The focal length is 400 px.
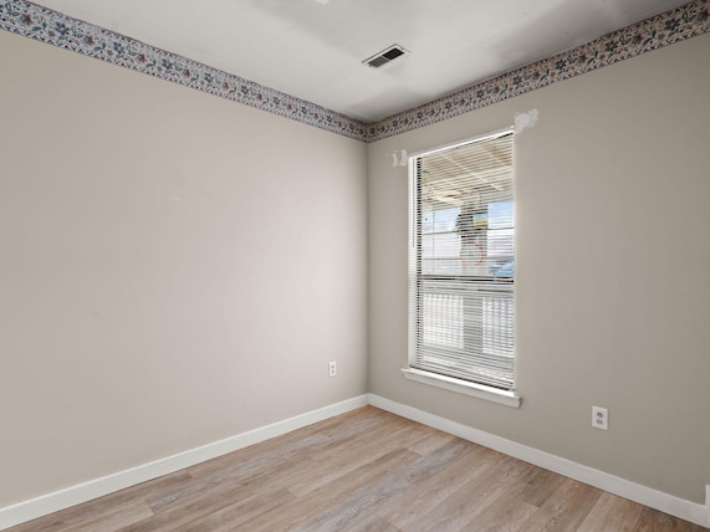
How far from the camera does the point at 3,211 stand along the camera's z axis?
1.93 meters

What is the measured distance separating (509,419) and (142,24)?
10.8ft

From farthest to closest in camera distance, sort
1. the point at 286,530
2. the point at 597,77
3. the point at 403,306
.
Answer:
1. the point at 403,306
2. the point at 597,77
3. the point at 286,530

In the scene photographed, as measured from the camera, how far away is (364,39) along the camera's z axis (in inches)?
92.4

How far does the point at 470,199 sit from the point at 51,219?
263cm

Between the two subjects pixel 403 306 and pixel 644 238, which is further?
pixel 403 306

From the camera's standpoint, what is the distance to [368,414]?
11.4 ft

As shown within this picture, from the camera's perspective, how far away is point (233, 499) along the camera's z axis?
2.20 meters

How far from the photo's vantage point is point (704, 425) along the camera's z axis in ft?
6.68

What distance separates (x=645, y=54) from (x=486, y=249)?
1.39 m

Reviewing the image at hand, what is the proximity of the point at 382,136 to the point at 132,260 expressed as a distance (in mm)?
2325

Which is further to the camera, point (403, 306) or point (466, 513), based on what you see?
point (403, 306)

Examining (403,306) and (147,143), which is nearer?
(147,143)

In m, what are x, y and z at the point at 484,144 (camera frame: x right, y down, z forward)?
(0.93, -0.87, 2.93)

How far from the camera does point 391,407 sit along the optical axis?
353cm

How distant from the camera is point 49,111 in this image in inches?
81.2

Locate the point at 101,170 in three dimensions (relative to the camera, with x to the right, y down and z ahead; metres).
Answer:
(-1.42, -0.53, 2.22)

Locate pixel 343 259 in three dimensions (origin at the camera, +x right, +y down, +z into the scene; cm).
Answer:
(-10, -6, 355)

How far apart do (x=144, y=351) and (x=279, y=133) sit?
179cm

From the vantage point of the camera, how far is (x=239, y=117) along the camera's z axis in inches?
111

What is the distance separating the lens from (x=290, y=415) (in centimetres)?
312

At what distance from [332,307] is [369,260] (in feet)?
1.98

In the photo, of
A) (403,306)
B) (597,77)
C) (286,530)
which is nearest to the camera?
(286,530)
